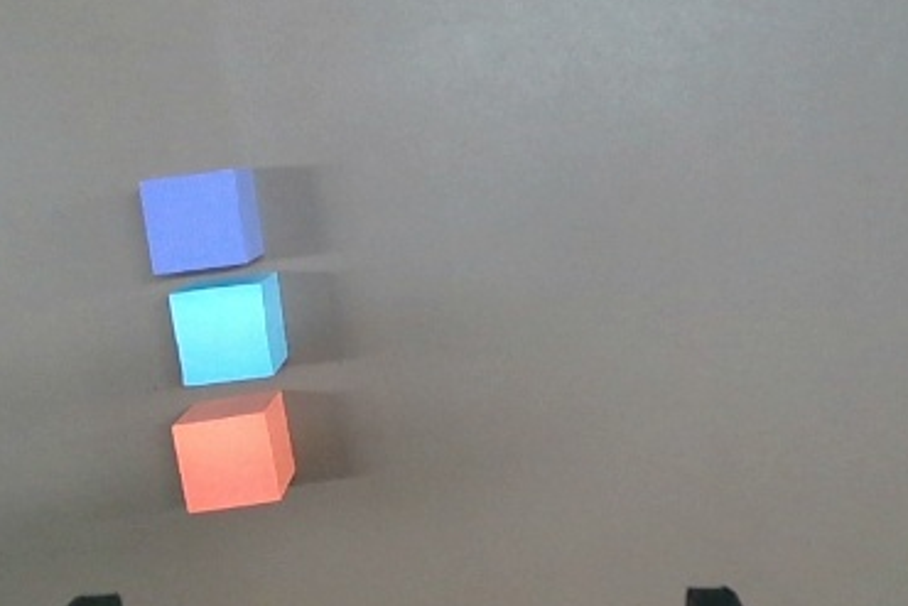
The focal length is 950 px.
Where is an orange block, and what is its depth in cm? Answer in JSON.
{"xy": [231, 440], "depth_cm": 61.4}
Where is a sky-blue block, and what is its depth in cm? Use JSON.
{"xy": [231, 337], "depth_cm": 61.1}
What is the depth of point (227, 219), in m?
0.59
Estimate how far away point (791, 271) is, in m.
0.67
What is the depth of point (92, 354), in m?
0.67
